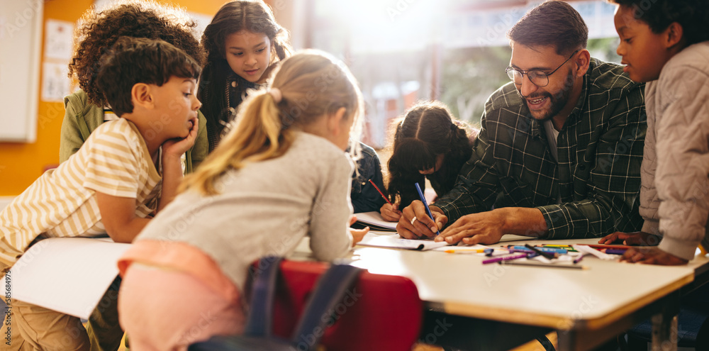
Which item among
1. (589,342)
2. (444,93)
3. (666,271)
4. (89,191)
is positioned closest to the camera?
(589,342)

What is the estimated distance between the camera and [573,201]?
1.74 metres

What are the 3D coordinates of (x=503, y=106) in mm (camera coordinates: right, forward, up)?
(588, 2010, 272)

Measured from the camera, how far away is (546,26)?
1748mm

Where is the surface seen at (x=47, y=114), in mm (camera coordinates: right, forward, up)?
(-2460, 4070, 489)

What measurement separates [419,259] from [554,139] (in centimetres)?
97

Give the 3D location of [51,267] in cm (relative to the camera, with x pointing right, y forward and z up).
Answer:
(-73, 122, -22)

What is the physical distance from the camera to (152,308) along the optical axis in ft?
2.90

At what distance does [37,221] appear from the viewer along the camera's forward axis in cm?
136

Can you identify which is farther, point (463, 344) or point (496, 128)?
point (496, 128)

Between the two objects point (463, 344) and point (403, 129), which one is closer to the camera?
point (463, 344)

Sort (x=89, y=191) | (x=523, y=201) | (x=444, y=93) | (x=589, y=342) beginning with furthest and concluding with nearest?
(x=444, y=93) → (x=523, y=201) → (x=89, y=191) → (x=589, y=342)

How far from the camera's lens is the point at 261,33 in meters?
2.08

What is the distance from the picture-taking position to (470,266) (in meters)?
1.11

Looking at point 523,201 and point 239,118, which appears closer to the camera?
point 239,118

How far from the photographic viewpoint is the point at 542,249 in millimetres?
1238

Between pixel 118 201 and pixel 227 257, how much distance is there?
52 cm

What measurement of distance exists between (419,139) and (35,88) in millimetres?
3373

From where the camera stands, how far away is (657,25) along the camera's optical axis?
4.05ft

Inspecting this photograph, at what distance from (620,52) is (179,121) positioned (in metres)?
1.22

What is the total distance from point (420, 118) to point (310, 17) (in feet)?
13.9

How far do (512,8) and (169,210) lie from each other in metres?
4.54

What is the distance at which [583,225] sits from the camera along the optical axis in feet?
5.15
